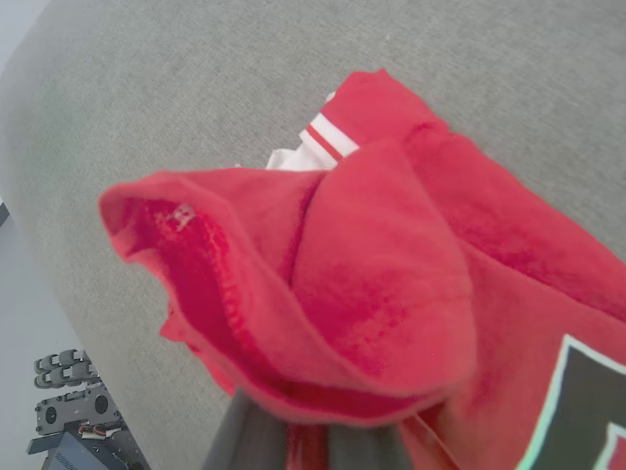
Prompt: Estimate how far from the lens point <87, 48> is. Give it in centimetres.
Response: It's 29.3 centimetres away.

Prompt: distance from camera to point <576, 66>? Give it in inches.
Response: It's roughly 6.1 inches from the lens.

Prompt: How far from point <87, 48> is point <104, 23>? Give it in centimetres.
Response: Roughly 2.7 centimetres.

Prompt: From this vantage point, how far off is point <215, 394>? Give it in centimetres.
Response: 19.4 centimetres, roughly.

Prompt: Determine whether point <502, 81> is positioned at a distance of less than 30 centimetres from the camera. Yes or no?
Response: Yes

